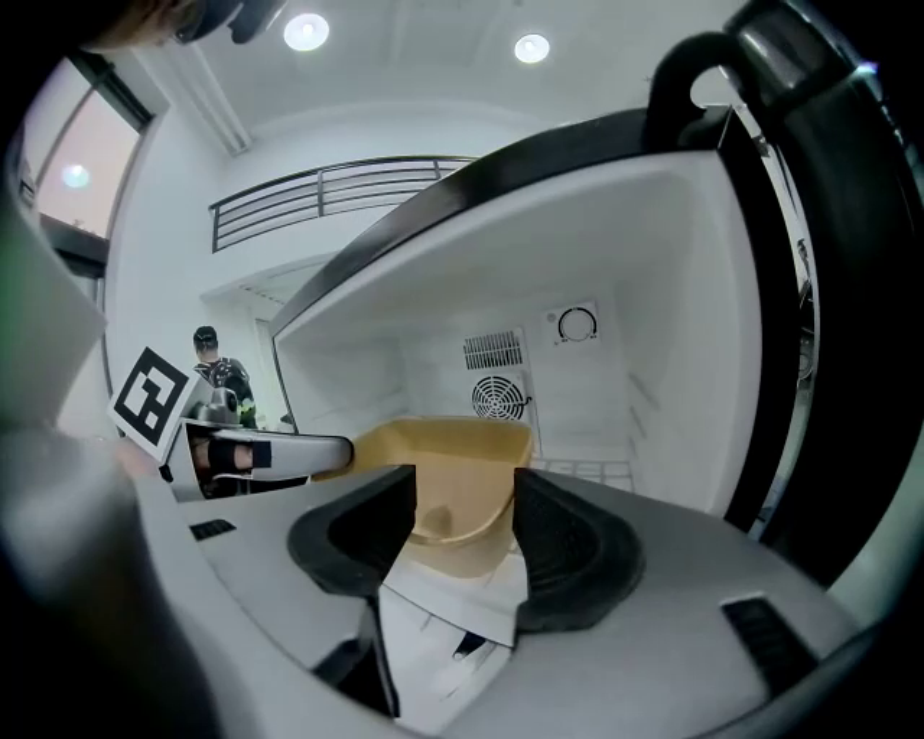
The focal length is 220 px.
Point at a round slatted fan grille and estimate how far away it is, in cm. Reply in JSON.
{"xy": [495, 396], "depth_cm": 30.5}
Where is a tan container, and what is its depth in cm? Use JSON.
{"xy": [467, 461], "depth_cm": 15.2}
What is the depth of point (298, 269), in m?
2.234
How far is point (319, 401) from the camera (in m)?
0.261
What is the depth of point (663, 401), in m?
0.109
